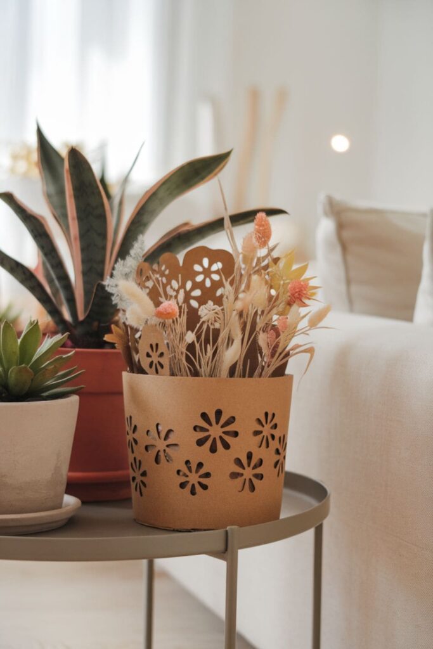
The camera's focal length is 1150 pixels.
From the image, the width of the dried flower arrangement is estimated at 0.24 m.
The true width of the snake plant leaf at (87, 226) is 0.05 m.
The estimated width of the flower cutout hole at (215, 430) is 0.05 m.
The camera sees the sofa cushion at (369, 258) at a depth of 1.98 m.
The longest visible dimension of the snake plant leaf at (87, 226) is 0.22 m.
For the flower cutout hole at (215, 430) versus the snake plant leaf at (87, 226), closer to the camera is the flower cutout hole.
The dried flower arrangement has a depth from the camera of 1.28 m.
